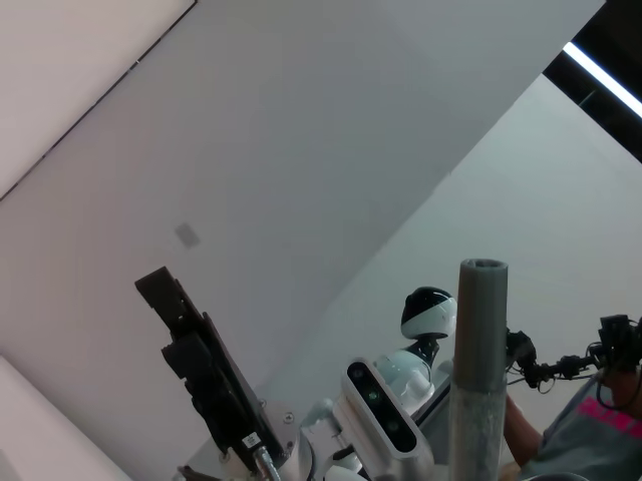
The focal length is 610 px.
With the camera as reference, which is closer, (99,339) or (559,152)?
(99,339)

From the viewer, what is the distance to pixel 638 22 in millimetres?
2879

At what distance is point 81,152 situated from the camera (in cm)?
78.0

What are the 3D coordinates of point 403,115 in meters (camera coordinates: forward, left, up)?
(0.819, -0.120, 0.170)

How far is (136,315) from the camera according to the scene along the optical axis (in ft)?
2.539

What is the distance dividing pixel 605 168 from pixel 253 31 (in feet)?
6.817

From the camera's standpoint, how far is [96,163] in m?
0.781

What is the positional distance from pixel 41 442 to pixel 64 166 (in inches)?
13.12

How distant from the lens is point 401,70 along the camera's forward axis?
82.2 centimetres

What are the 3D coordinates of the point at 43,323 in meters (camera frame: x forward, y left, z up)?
(0.763, 0.334, -0.100)

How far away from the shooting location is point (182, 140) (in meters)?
0.791

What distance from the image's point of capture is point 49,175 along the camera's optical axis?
77.5 centimetres

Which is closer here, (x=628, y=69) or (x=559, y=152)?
(x=559, y=152)

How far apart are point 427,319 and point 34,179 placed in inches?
59.32

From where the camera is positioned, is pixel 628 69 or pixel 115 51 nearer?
pixel 115 51

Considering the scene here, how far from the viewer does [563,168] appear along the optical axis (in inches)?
94.32

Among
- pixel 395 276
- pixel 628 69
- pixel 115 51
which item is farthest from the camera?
pixel 628 69

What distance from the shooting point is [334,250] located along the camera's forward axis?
80.2 cm

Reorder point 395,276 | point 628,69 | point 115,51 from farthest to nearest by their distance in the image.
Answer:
1. point 628,69
2. point 395,276
3. point 115,51

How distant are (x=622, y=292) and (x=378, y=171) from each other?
2.036 metres

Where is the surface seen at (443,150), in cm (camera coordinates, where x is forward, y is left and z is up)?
(82.2, -17.4, 12.4)

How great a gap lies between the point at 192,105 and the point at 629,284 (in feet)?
7.316

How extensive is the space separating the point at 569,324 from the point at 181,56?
2.065 meters
